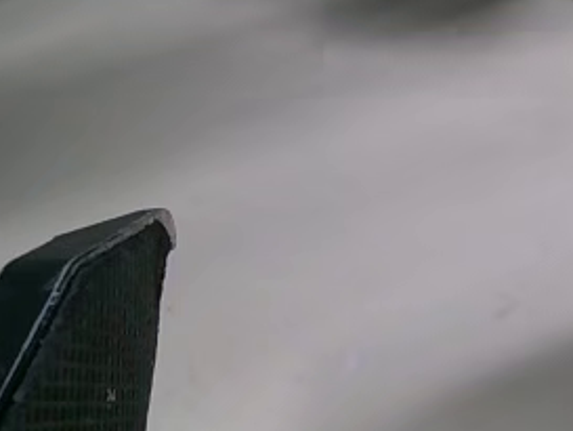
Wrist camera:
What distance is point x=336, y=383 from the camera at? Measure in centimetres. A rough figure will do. Somewhere near 22 centimetres.
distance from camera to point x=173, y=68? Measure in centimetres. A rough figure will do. It's about 32 centimetres away.
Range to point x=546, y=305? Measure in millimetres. Roughly 219 millimetres from the viewpoint.
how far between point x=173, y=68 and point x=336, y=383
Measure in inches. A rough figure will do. Close to 6 inches.
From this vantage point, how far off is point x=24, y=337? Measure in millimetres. It's 69 millimetres away.
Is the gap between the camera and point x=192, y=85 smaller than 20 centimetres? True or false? false
